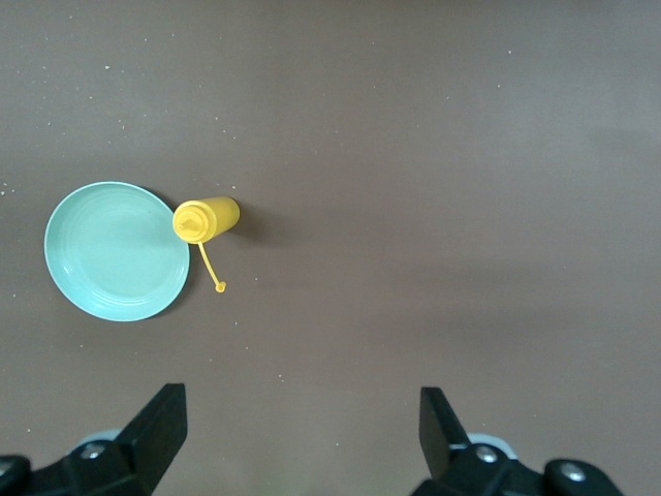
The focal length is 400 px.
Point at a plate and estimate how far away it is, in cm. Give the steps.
Position in the image: (118, 260)
Edge pixels: (85, 186), (145, 317)
Apparent size = √((145 − 85)² + (317 − 186)²) = 144 px
Physical size ≈ 19.8 cm
Depth = focal length × physical size / apparent size = 400 × 19.8 / 144 = 55.0 cm
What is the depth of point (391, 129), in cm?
55.5
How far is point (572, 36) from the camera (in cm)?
54.1
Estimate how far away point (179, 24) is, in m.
0.52
